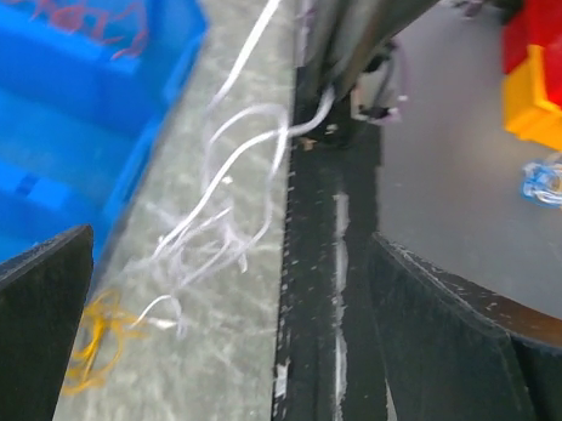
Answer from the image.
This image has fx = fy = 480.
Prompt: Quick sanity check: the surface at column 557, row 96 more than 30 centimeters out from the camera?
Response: Yes

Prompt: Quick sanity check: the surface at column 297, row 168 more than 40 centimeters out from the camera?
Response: Yes

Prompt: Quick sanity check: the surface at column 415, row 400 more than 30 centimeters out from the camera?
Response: No

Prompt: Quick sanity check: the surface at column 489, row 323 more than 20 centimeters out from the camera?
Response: No

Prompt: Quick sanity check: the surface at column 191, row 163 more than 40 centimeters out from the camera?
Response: Yes

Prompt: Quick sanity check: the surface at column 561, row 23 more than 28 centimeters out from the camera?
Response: Yes

